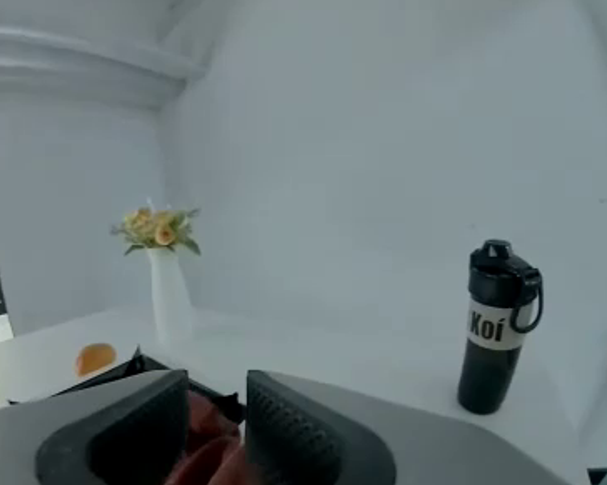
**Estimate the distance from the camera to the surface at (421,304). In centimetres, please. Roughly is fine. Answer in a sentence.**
The z-distance from the camera to the surface at (421,304) is 88 centimetres.

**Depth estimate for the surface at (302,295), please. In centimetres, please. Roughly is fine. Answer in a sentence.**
The camera is separated from the surface at (302,295) by 107 centimetres.

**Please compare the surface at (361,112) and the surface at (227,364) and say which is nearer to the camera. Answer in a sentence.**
Looking at the surface at (361,112) and the surface at (227,364), what sits nearer the lens is the surface at (227,364).

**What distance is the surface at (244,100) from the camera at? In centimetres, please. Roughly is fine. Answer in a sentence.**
In camera coordinates, the surface at (244,100) has a depth of 105 centimetres.

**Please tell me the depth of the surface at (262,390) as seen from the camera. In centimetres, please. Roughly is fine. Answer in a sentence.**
The distance between the lens and the surface at (262,390) is 9 centimetres.

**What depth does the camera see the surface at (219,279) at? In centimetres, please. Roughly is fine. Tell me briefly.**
The surface at (219,279) sits 127 centimetres from the camera.

